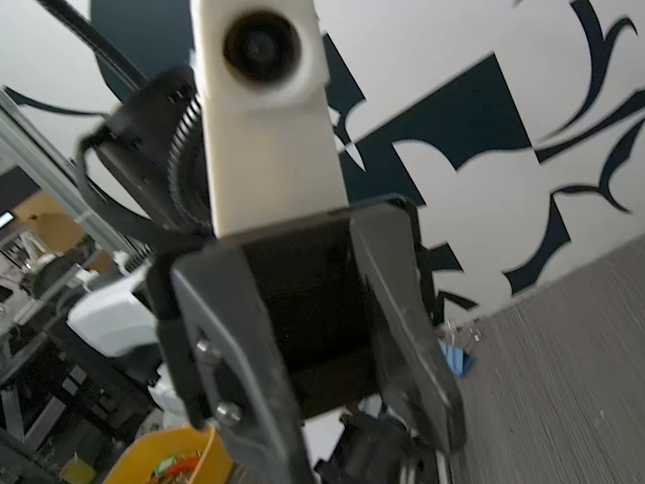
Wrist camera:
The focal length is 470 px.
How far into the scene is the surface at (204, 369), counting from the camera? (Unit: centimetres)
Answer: The camera is 16.3 centimetres from the surface at (204, 369).
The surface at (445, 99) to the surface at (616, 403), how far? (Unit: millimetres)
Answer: Looks like 391 millimetres.
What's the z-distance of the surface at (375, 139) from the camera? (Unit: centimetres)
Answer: Estimated at 62.5 centimetres.
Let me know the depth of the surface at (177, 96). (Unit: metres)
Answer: The depth is 0.228 metres.
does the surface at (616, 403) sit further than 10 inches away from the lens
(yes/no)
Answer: yes
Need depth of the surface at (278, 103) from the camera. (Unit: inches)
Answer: Maybe 6.1 inches.
